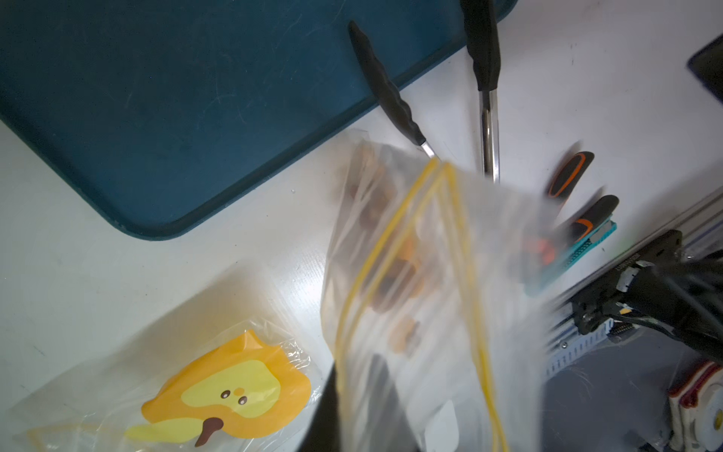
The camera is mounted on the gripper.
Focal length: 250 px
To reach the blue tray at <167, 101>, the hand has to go left.
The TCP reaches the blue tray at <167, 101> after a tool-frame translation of 13.4 cm left, 8.1 cm up and 13.0 cm forward.
